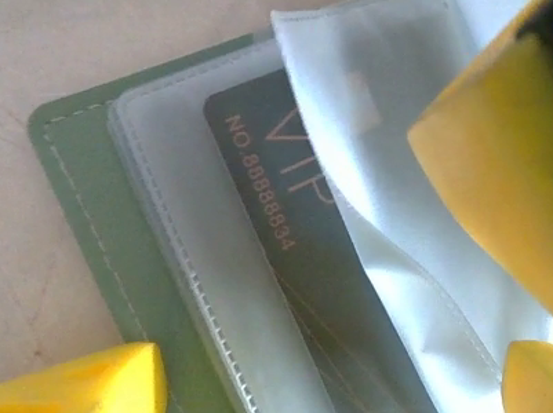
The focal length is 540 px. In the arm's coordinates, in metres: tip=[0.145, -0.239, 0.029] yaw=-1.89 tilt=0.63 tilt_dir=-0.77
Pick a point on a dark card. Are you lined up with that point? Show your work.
Dark card: at (309, 276)
Going straight down, the gripper lands at: (315, 356)
Error right in the image ~ -0.001 m
Error up in the image ~ 0.015 m
Image right, in the arm's axes = (cos(yaw), sin(yaw)) = (cos(-1.89), sin(-1.89)) = (-0.314, -0.949)
Image up, in the arm's axes = (-sin(yaw), cos(yaw)) = (0.949, -0.314)
Move = error right * image right + error up * image up = -0.001 * (-0.314, -0.949) + 0.015 * (0.949, -0.314) = (0.015, -0.004) m
Goal = tip + move = (0.145, -0.239) + (0.015, -0.004) = (0.160, -0.243) m
Length of the move = sqrt(0.015**2 + (-0.004)**2) = 0.016 m
Lined up (within 0.02 m)? 0.016 < 0.02, so yes
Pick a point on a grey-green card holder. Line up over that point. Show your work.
Grey-green card holder: at (102, 234)
Going straight down, the gripper lands at: (315, 356)
Error right in the image ~ -0.039 m
Error up in the image ~ 0.024 m
Image right, in the arm's axes = (cos(yaw), sin(yaw)) = (cos(-1.89), sin(-1.89)) = (-0.314, -0.949)
Image up, in the arm's axes = (-sin(yaw), cos(yaw)) = (0.949, -0.314)
Move = error right * image right + error up * image up = -0.039 * (-0.314, -0.949) + 0.024 * (0.949, -0.314) = (0.035, 0.029) m
Goal = tip + move = (0.145, -0.239) + (0.035, 0.029) = (0.180, -0.210) m
Length of the move = sqrt(0.035**2 + 0.029**2) = 0.045 m
Lined up already (within 0.02 m)? 0.045 >= 0.02, so no
